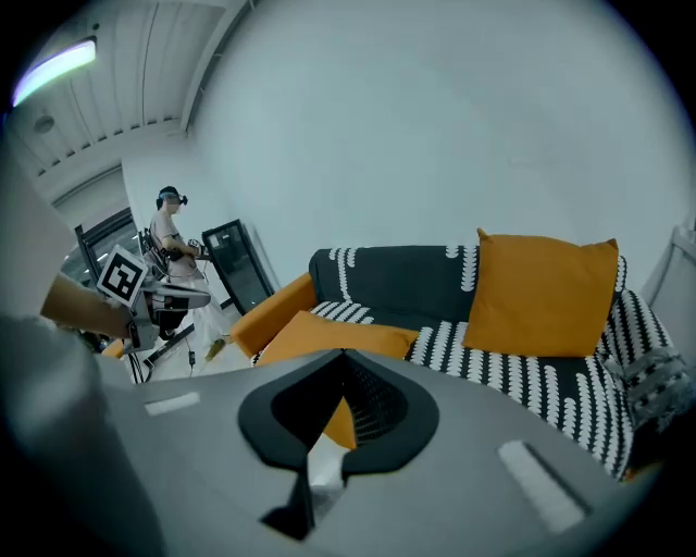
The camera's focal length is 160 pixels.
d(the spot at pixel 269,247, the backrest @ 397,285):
46.2 inches
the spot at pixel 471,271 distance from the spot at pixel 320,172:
32.9 inches
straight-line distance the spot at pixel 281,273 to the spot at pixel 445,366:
55.0 inches
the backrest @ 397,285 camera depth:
28.4 inches
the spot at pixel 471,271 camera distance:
20.5 inches
